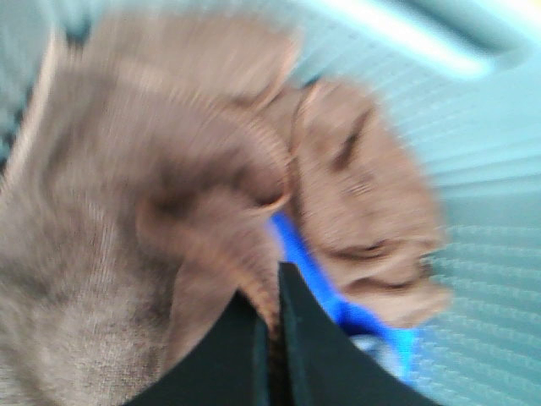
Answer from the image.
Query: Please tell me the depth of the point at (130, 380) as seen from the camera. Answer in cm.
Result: It's roughly 17.3cm from the lens.
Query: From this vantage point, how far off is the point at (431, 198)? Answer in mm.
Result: Its depth is about 242mm.
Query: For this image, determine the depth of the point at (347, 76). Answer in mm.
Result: Somewhere near 214mm.
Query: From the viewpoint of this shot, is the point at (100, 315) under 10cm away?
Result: no
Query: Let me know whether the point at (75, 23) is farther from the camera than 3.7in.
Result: yes
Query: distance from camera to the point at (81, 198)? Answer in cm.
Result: The camera is 17.0cm from the point at (81, 198).
